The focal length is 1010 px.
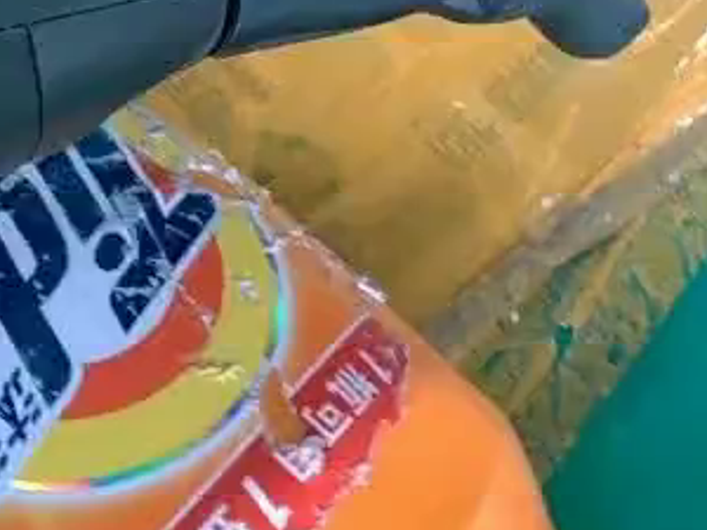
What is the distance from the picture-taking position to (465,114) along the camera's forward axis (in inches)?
9.41

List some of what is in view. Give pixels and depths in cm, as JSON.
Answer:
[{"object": "yellow sheet", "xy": [470, 128], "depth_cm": 23.8}]

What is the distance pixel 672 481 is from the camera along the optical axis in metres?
0.21

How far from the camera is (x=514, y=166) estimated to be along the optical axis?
238 millimetres

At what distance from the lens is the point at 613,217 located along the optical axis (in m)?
0.24

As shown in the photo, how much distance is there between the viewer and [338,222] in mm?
220

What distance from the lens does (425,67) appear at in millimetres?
240

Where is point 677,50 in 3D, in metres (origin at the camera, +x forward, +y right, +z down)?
(0.266, 0.085, -0.056)

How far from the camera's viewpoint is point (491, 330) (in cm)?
22.0

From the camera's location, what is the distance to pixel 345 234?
0.722 feet

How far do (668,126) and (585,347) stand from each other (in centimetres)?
6.8

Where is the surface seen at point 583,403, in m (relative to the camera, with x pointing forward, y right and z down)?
(0.218, 0.049, 0.030)
